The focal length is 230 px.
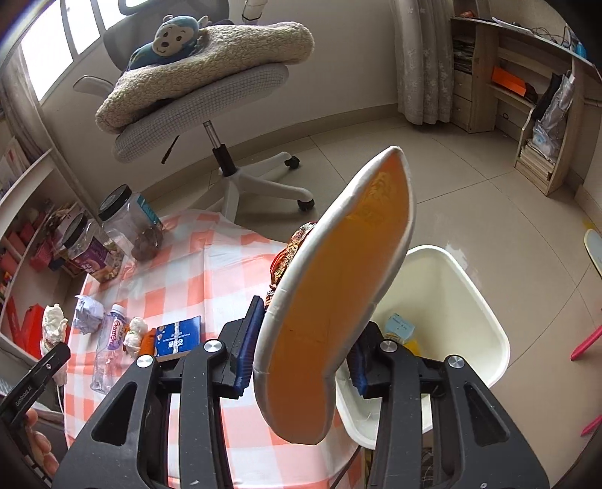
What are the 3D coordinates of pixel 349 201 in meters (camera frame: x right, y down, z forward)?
(0.015, -0.014, 0.069)

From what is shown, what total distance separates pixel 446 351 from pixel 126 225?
658 mm

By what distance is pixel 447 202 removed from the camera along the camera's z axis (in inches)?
27.01

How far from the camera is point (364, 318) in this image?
2.97 inches

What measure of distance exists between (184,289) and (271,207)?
0.547m

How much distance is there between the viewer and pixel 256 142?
1176 mm

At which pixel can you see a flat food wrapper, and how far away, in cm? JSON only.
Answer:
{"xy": [339, 286], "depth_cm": 7.2}

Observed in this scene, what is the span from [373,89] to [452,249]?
1027mm

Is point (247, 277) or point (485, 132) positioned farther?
point (485, 132)

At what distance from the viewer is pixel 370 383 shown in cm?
6.4

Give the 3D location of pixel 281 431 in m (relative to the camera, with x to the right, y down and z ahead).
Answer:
(-0.010, 0.089, 0.085)

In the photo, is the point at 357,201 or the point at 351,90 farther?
the point at 351,90

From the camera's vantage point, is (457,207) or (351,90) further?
(351,90)

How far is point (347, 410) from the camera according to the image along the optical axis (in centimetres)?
19.8

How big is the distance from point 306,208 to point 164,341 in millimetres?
617

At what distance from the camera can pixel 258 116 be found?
3.524 feet

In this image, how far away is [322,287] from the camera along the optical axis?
0.071m

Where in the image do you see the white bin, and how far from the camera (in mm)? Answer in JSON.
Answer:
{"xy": [452, 301], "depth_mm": 291}

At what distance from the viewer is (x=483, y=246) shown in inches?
21.47
